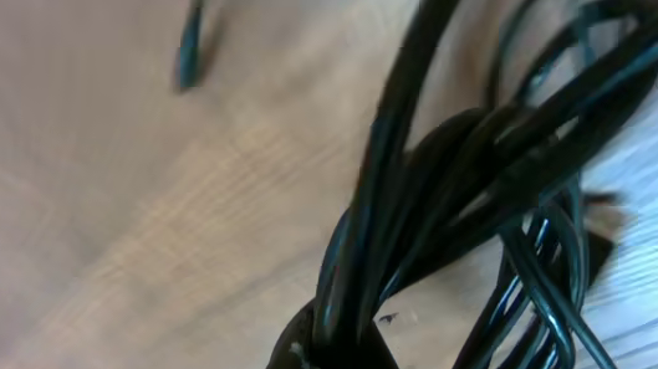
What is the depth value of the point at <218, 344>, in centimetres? 28.6 centimetres
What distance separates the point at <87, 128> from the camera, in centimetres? 23.5 centimetres
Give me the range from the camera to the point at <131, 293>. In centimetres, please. 29.9 centimetres
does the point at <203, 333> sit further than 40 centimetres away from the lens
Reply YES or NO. NO
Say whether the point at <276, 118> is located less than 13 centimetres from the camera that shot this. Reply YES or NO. NO
